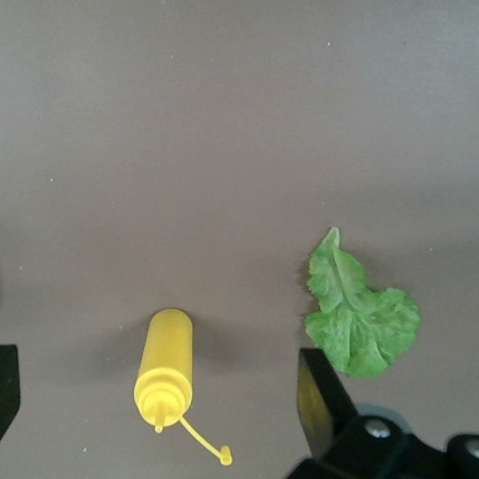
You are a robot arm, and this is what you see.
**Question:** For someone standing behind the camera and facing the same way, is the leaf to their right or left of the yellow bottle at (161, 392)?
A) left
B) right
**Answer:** B

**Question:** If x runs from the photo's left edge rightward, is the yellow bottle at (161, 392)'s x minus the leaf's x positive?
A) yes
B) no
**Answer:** B

